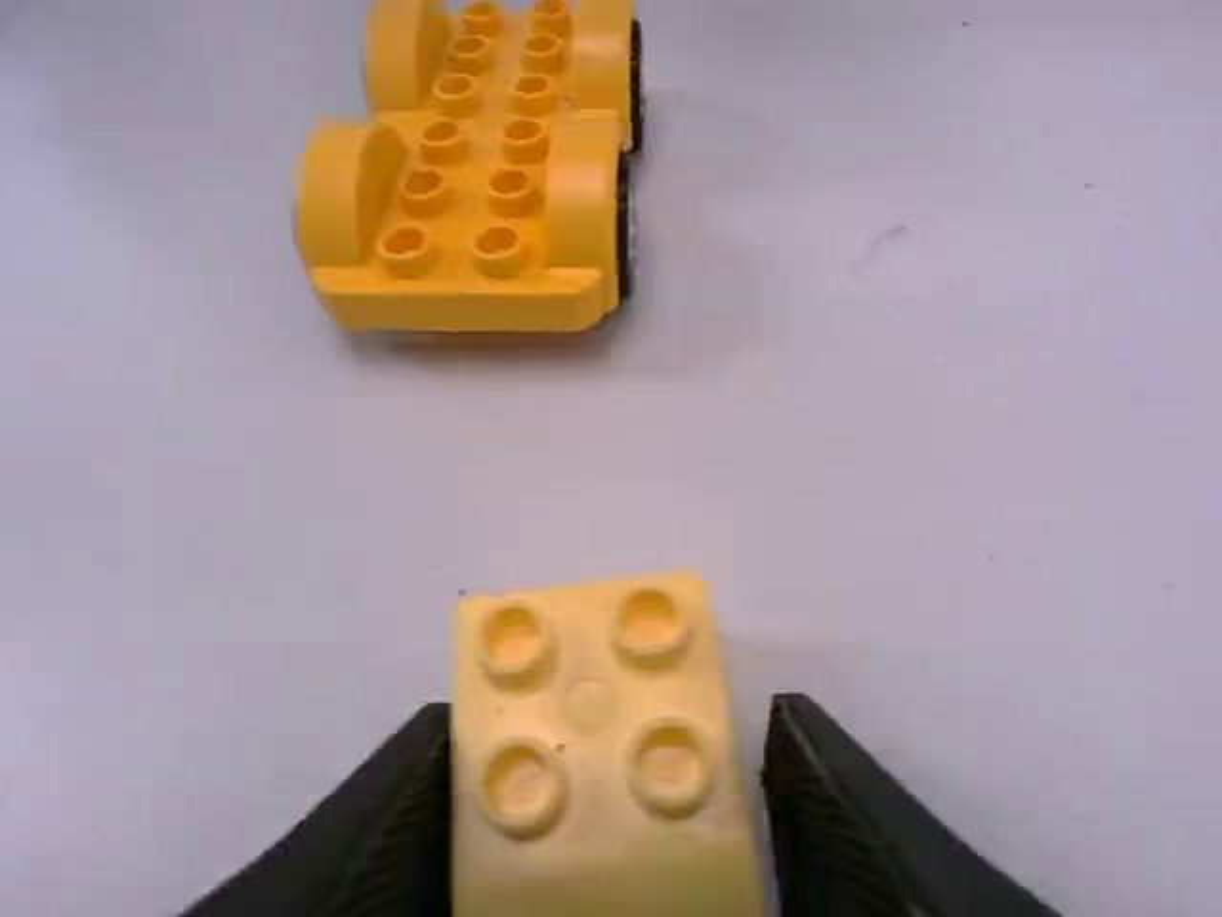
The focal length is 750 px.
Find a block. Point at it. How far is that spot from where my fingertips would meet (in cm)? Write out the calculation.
Where the fingertips would meet: at (618, 742), depth ≈ 9.5 cm
Block: at (600, 803), depth ≈ 8.0 cm
Ahead = object depth - fingertip depth = 8.0 - 9.5 = -1.5 cm
Right of the fingertips ≈ -0.2 cm
Down from the fingertips ≈ 0.1 cm
Straight-line distance = √(ahead² + right² + down²) = √((-1.5)² + (-0.2)² + 0.1²) = 1.5 cm
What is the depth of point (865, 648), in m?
0.109
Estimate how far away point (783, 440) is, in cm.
13.0
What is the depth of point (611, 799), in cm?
8.1
